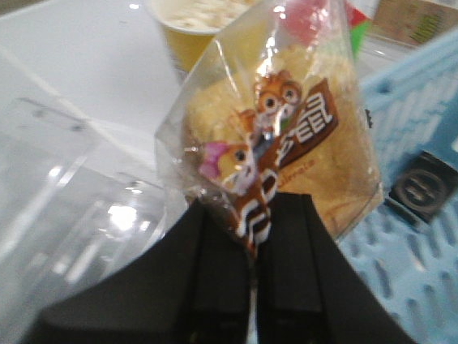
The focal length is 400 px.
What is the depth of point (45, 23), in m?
0.62
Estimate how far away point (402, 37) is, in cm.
53.8
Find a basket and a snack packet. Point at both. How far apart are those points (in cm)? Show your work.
Basket: pixel (443, 278), depth: about 39.0 cm
Snack packet: pixel (267, 118), depth: about 10.8 cm
Offset across the image: about 23.2 cm
Depth offset = 39.0 - 10.8 = 28.2 cm
Straight-line distance = sqrt(offset across the image^2 + depth offset^2) = sqrt(23.2^2 + 28.2^2) = 36.5 cm
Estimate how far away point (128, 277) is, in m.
0.07
